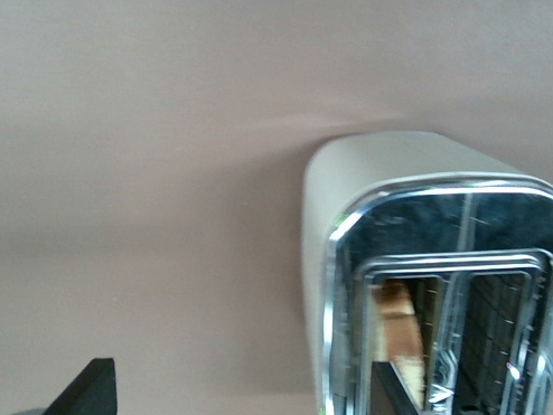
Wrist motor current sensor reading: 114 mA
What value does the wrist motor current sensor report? 114 mA
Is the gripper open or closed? The gripper is open.
Straight-line distance, the toaster at (364, 213) to the bread at (400, 330)? 0.079 m
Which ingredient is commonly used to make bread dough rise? Yeast
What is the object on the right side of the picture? It is a toaster with a pale body and a shiny metal top.
The toaster at (364, 213) — depth? 0.240 m
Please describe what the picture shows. The picture shows a pale toaster with a shiny metal top and a piece of bread in one of its slots, set against a plain light surface, with two dark gripper fingers visible at the bottom edge.
Does the spot at (514, 72) appear deeper in the image than the bread at (400, 330)? yep
Need depth of the spot at (400, 109) from the camera. 0.399 m
